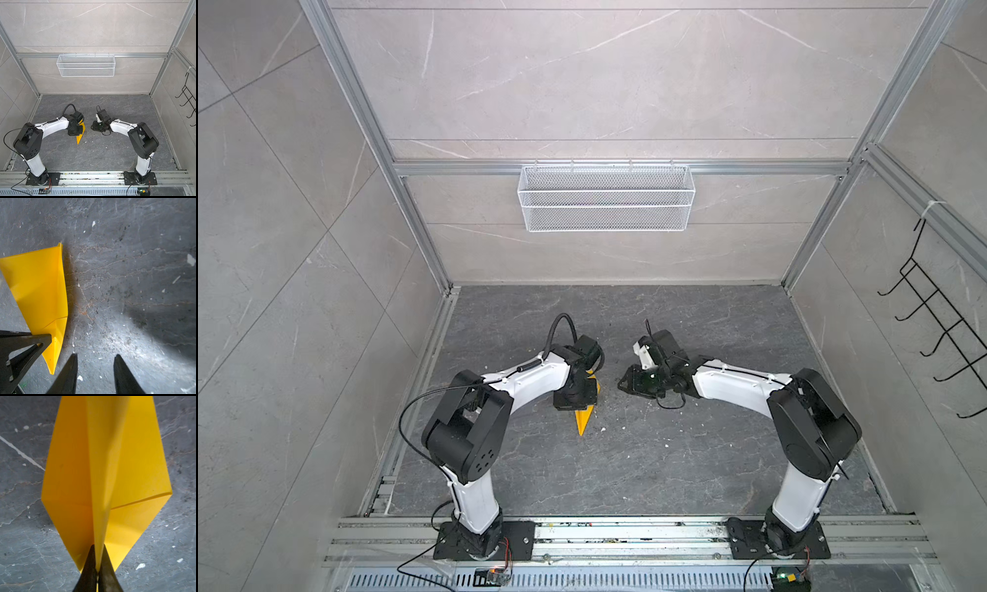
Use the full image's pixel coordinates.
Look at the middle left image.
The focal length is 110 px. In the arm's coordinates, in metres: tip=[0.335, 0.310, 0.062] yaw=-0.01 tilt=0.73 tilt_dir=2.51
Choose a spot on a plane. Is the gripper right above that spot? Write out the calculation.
Plane: pixel (40, 286)
Where the gripper would land: (118, 338)
Offset right in the picture: about -0.099 m
Offset up in the picture: about 0.060 m
Picture right, in the arm's axes = (cos(yaw), sin(yaw)) = (cos(-0.01), sin(-0.01)) = (1.000, -0.010)
Picture up, in the arm's axes = (-sin(yaw), cos(yaw)) = (0.010, 1.000)
Move = offset right * picture right + offset up * picture up = -0.099 * (1.000, -0.010) + 0.060 * (0.010, 1.000) = (-0.098, 0.061) m
Target = tip + move = (0.335, 0.310) + (-0.098, 0.061) = (0.237, 0.371) m
Distance to move = sqrt((-0.098)^2 + 0.061^2) = 0.115 m
Lined up (within 0.02 m)? 0.115 >= 0.02, so no
